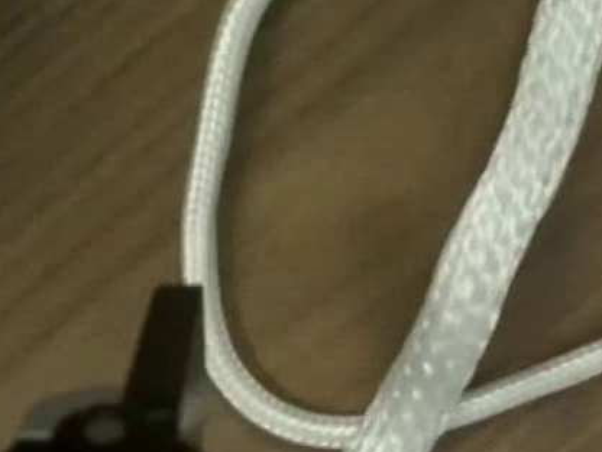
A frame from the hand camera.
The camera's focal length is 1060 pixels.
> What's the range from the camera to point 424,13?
It's 209 millimeters away.
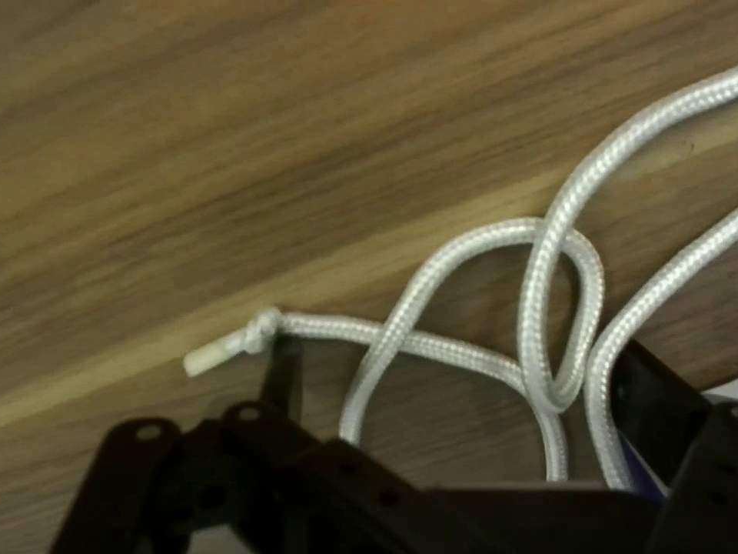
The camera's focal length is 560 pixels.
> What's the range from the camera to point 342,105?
It's 145 millimeters away.
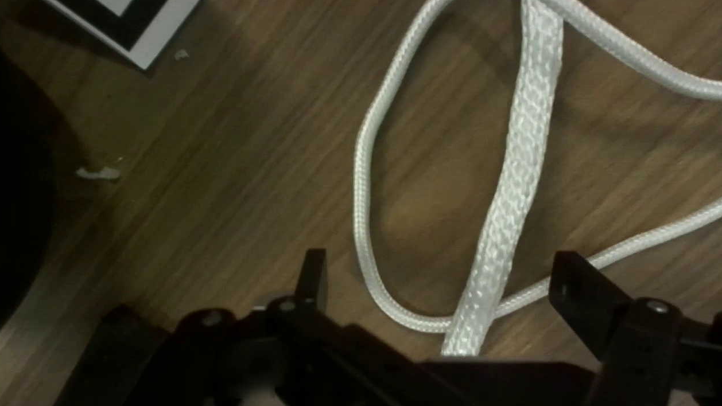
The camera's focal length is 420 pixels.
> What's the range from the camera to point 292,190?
It's 181 millimeters away.
